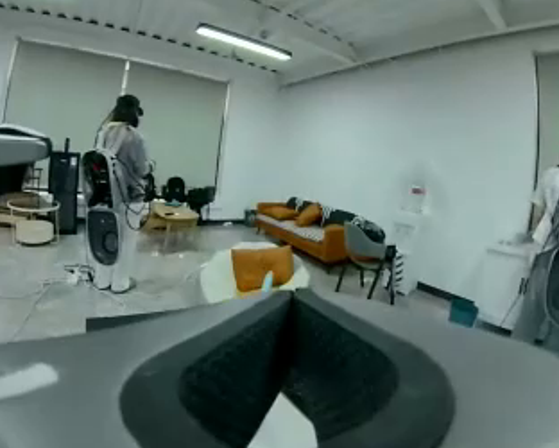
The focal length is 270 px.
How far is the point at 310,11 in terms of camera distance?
2.244 meters

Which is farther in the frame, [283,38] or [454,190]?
[283,38]

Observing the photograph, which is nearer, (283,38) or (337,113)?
(283,38)

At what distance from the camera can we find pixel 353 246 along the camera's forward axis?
8.045 ft

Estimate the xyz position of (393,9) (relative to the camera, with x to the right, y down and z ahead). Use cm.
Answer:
(114.3, -207.3, 198.6)

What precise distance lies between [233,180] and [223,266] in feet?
8.416

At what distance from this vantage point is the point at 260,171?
5038 millimetres

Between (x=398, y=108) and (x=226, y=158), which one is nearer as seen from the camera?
(x=398, y=108)

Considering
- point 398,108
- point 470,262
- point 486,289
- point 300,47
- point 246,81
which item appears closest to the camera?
point 486,289

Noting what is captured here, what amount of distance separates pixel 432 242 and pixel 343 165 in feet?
5.289

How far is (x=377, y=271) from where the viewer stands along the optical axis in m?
2.419

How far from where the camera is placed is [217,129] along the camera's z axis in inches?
178.12

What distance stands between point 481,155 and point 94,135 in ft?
16.409

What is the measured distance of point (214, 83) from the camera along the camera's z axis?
4.229 m

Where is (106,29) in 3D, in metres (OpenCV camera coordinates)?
(-2.544, -2.595, 2.819)

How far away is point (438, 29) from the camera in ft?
6.862

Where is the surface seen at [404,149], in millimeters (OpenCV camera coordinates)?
(1477, -832, 2905)

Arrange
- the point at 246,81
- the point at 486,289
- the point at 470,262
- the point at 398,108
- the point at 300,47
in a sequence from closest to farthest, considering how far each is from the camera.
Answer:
the point at 486,289, the point at 470,262, the point at 398,108, the point at 300,47, the point at 246,81

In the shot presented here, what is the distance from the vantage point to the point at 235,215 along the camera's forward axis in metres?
5.068

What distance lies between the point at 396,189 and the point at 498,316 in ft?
5.761

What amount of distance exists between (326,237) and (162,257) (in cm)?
194.6

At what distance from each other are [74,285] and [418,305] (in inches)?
125.50

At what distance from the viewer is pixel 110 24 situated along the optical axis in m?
2.719
